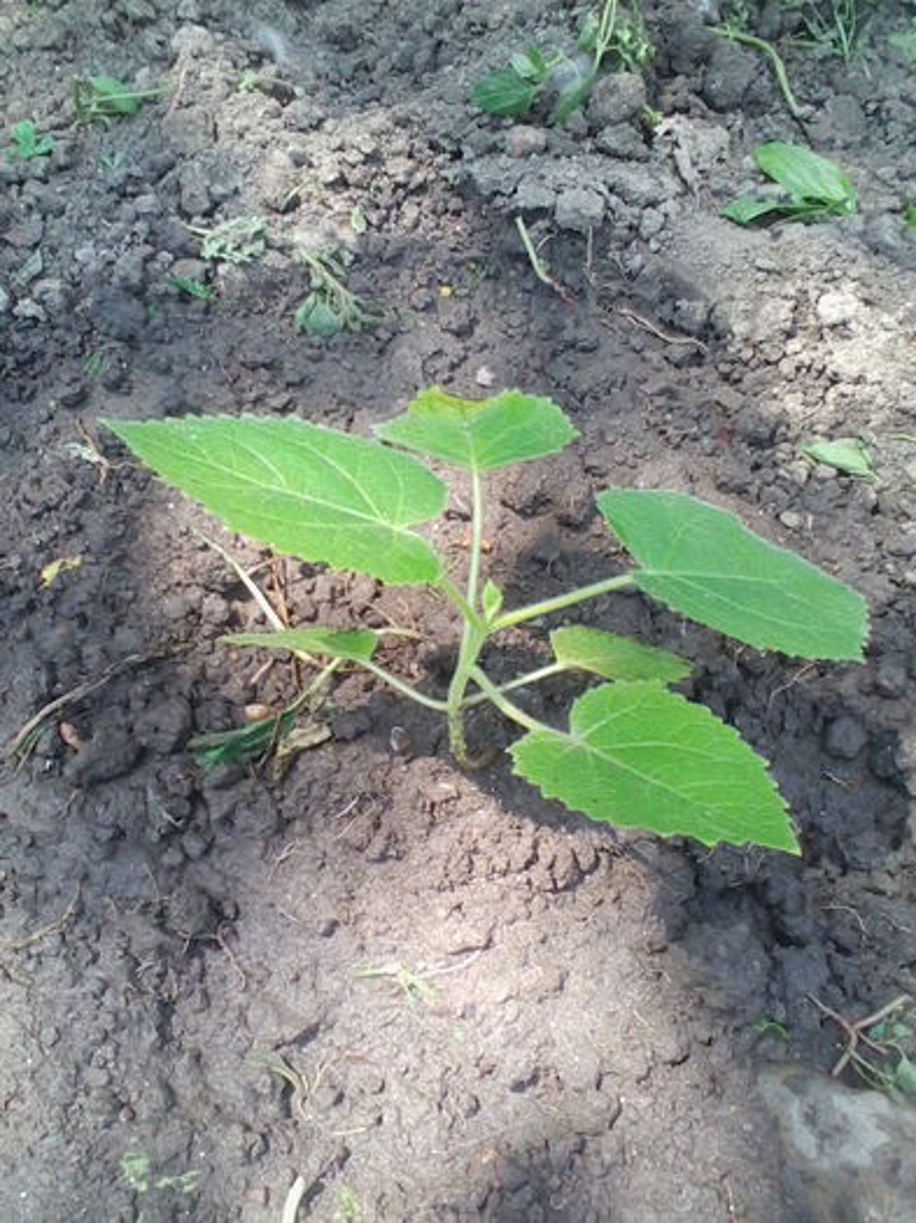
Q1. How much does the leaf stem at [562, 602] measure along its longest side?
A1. Best guess, 0.044 meters.

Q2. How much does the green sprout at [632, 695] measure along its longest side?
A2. Best guess, 0.230 meters.

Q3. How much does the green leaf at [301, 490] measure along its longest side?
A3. Best guess, 0.103 meters.

